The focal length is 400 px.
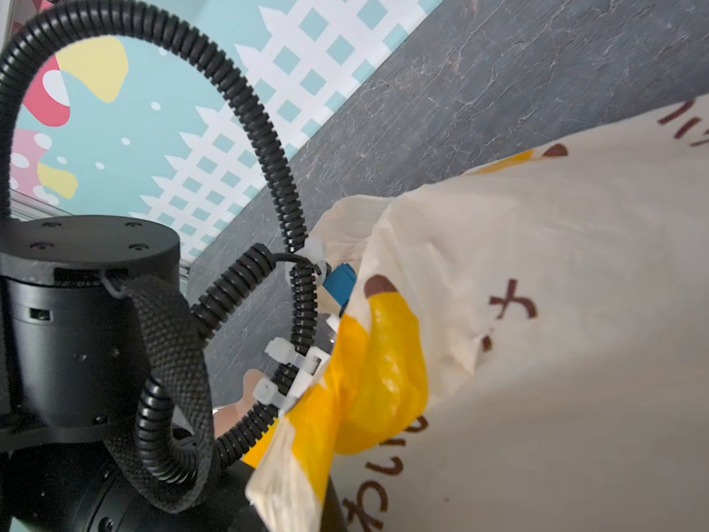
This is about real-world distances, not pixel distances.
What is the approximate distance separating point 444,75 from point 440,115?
0.05 metres

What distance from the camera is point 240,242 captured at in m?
0.69

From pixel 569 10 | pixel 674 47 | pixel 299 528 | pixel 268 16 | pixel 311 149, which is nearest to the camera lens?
pixel 299 528

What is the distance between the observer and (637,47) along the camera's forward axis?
1.000ft

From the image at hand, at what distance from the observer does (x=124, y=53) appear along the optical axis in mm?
531

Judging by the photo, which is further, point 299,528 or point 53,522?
point 53,522

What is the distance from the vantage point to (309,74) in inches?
23.10

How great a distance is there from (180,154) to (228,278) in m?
0.64

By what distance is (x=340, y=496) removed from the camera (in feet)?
0.30

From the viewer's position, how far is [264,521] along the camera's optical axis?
0.226 ft

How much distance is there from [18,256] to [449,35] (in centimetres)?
47.1

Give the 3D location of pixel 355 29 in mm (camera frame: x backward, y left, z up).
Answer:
(-545, 4, 299)

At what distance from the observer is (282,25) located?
530mm

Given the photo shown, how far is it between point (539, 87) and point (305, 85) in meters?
0.36

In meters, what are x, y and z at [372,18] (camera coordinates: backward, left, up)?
(-0.537, -0.020, 0.306)

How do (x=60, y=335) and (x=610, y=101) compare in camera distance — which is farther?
(x=610, y=101)

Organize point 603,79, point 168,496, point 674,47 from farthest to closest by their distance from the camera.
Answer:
point 603,79
point 674,47
point 168,496

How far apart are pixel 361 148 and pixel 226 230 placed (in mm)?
371

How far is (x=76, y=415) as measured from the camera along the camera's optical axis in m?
0.12

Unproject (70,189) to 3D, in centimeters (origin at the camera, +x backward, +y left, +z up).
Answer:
(-70.9, 55.0, 13.8)

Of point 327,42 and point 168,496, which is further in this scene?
point 327,42

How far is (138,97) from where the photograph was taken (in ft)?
1.91

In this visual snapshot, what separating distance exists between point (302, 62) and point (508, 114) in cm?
33.0
